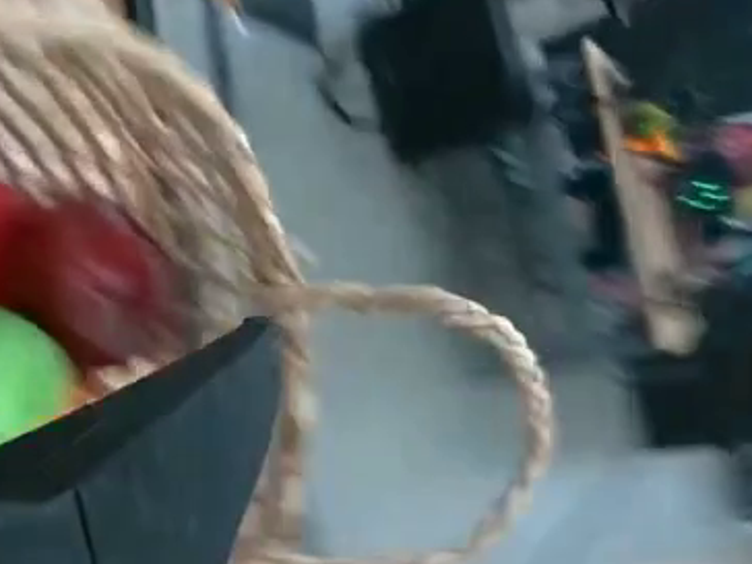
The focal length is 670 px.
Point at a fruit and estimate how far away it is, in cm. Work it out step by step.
Pixel: (87, 275)
Opposite edges: (20, 224), (166, 342)
Size in the image = √((166 − 20)² + (342 − 224)²) = 188 px
Actual size ≈ 8.5 cm
Depth = focal length × actual size / size in the image = 670 × 8.5 / 188 = 30.3 cm
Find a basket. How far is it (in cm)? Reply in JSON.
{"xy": [34, 94], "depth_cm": 32.8}
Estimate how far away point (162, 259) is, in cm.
33.6
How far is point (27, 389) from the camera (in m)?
0.248
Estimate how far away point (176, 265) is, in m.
0.358
